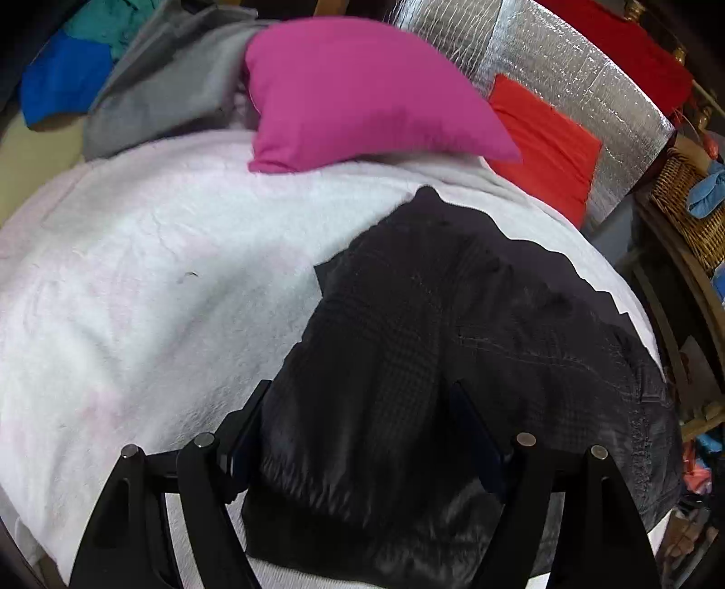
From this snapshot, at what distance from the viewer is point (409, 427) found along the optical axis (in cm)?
9.7

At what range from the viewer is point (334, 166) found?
328mm

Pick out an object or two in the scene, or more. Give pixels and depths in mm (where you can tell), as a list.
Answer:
- pink pillow (357,95): 263 mm
- wicker basket (677,189)
- dark checked garment (453,326): 149 mm
- white fleece blanket (158,290): 166 mm
- silver foil sheet (567,58)
- red cushion (548,145): 549 mm

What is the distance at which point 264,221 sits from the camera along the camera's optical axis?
235 mm

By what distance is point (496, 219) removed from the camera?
37.7 centimetres

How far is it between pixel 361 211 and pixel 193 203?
0.178 m

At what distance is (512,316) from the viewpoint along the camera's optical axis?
167 mm

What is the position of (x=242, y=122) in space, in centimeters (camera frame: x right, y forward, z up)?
(-21.1, 36.8, 32.6)

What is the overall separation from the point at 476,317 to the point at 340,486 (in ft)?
0.413

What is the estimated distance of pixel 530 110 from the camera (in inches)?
21.31

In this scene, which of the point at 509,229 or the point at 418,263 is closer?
the point at 418,263

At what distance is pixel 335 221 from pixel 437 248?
120 millimetres

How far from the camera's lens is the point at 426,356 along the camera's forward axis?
0.396ft

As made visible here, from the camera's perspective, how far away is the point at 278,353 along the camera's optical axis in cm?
17.1

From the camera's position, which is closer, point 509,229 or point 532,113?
point 509,229

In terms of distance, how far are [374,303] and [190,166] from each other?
309 mm

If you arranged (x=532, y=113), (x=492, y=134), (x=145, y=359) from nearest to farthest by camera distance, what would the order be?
(x=145, y=359)
(x=492, y=134)
(x=532, y=113)

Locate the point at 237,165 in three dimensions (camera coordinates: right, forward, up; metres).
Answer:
(-0.155, 0.284, 0.178)
